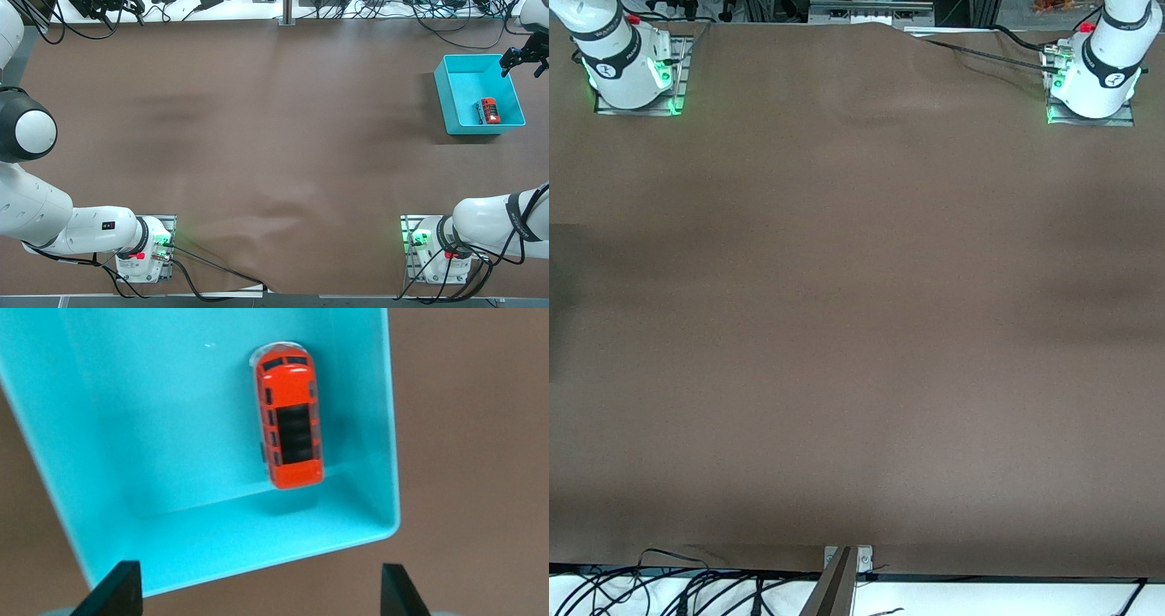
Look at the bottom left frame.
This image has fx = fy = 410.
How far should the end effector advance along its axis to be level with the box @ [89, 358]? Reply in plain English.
18.6 centimetres ahead.
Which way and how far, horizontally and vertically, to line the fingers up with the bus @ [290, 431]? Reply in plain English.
Translate 1.1 centimetres to the right and 3.4 centimetres up.
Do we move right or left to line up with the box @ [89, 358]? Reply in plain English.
My answer: left.
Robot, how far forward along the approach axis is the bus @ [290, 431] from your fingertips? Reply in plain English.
Around 17.7 centimetres forward.
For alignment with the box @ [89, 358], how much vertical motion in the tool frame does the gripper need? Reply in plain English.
Move 9.3 centimetres up.
